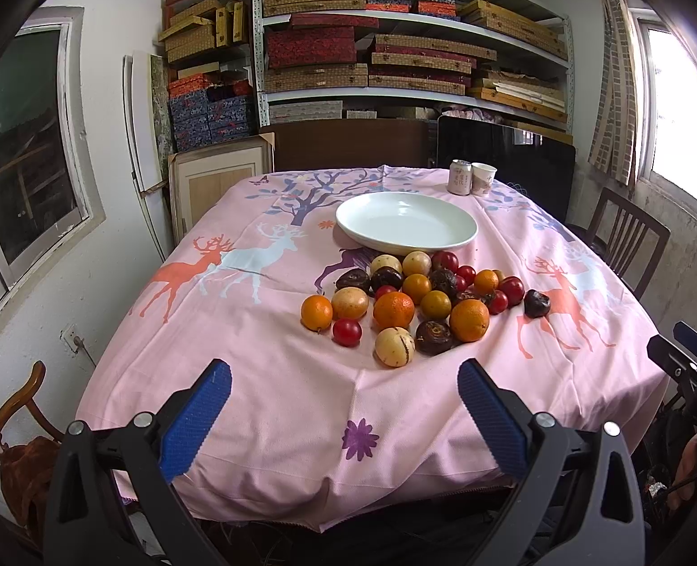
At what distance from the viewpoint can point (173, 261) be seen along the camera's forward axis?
1.377 feet

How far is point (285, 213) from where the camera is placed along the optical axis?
1.935ft

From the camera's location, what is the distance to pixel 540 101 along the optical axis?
108.6cm

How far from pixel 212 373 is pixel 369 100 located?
5.388 ft

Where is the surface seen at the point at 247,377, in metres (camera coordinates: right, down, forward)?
(-0.100, 0.095, 0.252)

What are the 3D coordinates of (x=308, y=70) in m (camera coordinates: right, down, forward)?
(-0.201, -1.084, 1.096)

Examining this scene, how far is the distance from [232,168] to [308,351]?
137.5 cm

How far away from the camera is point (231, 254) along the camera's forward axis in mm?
441

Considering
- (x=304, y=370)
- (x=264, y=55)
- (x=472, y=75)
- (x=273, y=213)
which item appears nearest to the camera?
(x=304, y=370)

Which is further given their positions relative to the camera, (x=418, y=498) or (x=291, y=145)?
(x=291, y=145)

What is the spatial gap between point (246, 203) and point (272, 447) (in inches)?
23.13

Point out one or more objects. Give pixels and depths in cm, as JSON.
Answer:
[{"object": "pink deer-print tablecloth", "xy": [267, 385], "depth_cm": 24.6}, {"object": "white plate", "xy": [406, 223], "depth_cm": 52.0}]

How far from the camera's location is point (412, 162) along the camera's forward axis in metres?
1.382

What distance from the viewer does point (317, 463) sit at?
18.0cm

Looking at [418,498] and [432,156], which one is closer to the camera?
[418,498]

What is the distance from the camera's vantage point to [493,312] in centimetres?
31.6

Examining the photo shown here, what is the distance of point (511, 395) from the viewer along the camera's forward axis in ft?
0.248

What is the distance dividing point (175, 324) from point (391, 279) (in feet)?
0.923
